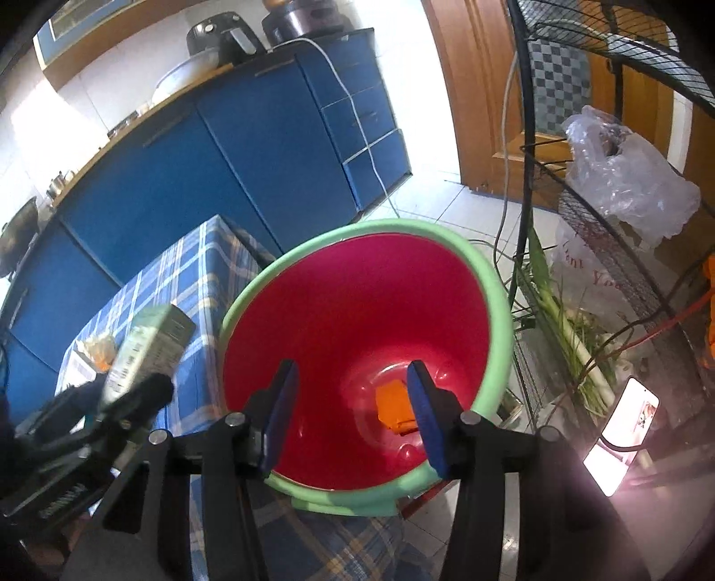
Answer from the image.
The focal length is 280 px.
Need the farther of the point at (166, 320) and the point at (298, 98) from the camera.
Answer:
point at (298, 98)
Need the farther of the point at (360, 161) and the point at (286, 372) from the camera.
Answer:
point at (360, 161)
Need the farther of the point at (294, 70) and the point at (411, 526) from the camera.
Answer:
point at (294, 70)
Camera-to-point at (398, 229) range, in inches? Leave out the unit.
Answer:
9.6
